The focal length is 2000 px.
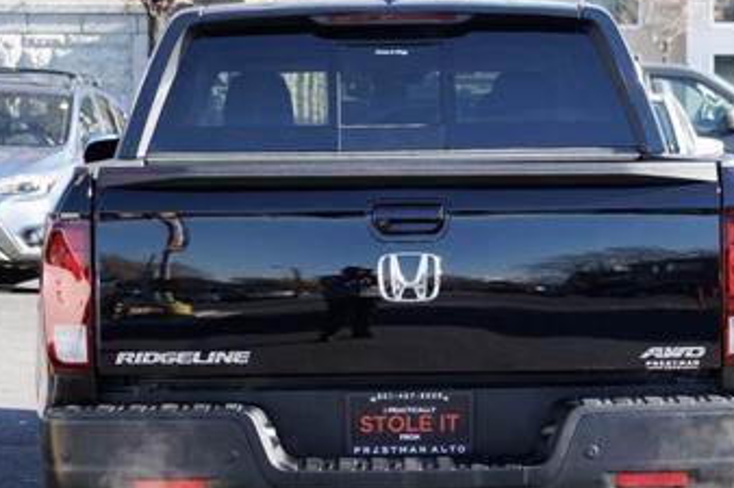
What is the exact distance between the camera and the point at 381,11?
6539 millimetres

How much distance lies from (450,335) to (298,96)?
157cm

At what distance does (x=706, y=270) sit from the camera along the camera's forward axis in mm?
5419

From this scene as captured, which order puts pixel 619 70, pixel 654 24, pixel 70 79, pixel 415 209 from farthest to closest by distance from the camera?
pixel 654 24, pixel 70 79, pixel 619 70, pixel 415 209

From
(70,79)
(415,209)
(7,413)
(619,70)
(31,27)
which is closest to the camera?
(415,209)

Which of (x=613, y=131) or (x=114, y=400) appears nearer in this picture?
(x=114, y=400)

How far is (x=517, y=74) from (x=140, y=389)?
1.91 meters

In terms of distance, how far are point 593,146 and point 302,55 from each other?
3.33 feet

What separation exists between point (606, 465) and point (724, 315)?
0.53 meters

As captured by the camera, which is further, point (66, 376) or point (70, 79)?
point (70, 79)

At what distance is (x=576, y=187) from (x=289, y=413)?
99 centimetres

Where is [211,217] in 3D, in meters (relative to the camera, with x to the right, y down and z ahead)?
(-0.42, -0.07, 5.39)

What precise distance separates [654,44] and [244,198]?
57786mm

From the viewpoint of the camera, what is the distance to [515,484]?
5.31 metres

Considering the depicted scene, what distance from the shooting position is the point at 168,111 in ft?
22.1

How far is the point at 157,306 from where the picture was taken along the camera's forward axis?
5399 millimetres

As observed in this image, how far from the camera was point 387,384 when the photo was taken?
542 centimetres

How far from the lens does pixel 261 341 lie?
540 cm

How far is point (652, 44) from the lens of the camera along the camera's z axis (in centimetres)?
6230

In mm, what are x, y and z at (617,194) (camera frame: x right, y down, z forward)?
(679, -135, 5406)

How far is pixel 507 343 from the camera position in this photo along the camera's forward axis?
17.7 ft

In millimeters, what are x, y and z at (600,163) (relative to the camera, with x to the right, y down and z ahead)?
(636, -219, 5445)

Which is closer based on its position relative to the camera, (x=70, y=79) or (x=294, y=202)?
(x=294, y=202)
